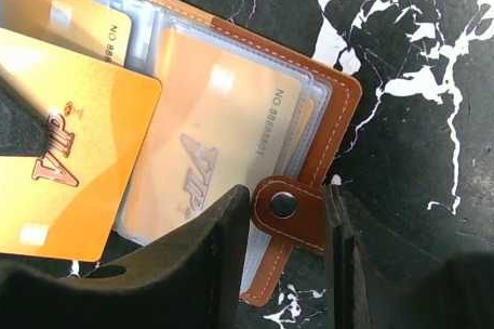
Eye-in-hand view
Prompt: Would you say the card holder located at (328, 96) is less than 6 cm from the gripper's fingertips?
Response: Yes.

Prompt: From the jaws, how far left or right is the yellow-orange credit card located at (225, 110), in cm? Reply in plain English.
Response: I'd say 2.1 cm left.

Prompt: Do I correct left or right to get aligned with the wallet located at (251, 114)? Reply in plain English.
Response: Hmm, left.

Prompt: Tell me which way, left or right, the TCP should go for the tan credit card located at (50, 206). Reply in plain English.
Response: Going by the photo, left.

